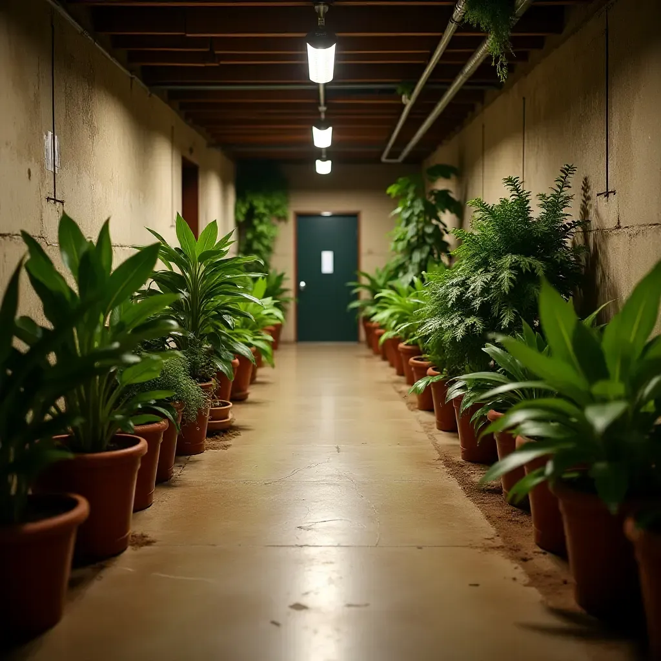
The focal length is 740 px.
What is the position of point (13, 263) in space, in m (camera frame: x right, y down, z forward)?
(-1.39, -0.29, 3.24)

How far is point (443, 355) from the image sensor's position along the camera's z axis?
15.1 ft

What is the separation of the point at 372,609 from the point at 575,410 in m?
0.87

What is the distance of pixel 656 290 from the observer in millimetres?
2154

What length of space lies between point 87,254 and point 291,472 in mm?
1871

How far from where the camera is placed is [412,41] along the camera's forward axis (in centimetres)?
510

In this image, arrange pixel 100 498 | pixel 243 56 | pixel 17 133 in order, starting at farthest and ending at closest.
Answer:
pixel 243 56, pixel 17 133, pixel 100 498

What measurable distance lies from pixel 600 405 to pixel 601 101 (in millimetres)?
2460

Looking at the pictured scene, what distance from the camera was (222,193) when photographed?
31.5ft

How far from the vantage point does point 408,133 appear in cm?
878

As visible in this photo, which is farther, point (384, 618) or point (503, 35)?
point (503, 35)

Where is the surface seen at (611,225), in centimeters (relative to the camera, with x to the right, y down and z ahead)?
(143, -53, 378)

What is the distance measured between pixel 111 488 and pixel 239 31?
317cm

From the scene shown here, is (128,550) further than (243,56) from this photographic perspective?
No

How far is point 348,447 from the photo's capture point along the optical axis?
15.0 ft

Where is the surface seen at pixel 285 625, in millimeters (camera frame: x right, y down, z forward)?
(-133, 874, 2199)

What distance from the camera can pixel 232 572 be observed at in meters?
2.60

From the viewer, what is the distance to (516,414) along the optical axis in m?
2.24

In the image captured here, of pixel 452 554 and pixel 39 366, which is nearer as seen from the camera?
pixel 39 366

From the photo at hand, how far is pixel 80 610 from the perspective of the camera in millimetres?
2305

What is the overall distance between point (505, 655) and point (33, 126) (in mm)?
3083

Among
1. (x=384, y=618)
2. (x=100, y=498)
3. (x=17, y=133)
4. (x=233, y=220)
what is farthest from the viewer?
(x=233, y=220)

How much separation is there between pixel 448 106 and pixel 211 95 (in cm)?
238
